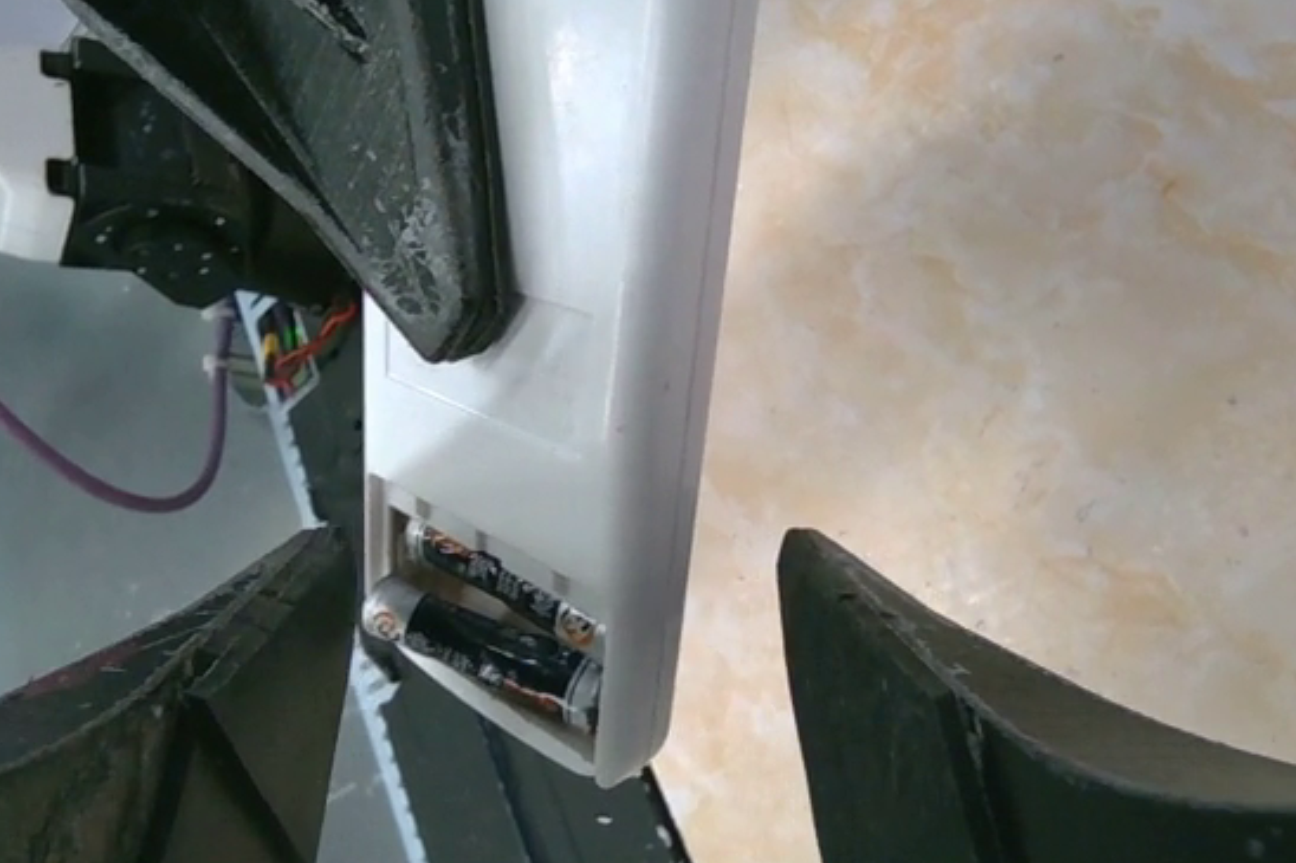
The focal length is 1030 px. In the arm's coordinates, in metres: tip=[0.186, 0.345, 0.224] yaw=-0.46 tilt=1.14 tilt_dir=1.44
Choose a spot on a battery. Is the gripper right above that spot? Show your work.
Battery: at (436, 549)
Where the gripper would land: (559, 549)
Offset right in the image ≈ -0.017 m
Offset up in the image ≈ 0.000 m
Image right, in the arm's axes = (cos(yaw), sin(yaw)) = (cos(-0.46), sin(-0.46)) = (0.896, -0.444)
Image up, in the arm's axes = (-sin(yaw), cos(yaw)) = (0.444, 0.896)
Move = offset right × image right + offset up × image up = -0.017 × (0.896, -0.444) + 0.000 × (0.444, 0.896) = (-0.015, 0.008) m
New position = tip + move = (0.186, 0.345) + (-0.015, 0.008) = (0.171, 0.353) m
Distance to move = √((-0.015)² + 0.008²) = 0.017 m
Lined up (within 0.02 m)? 0.017 < 0.02, so yes
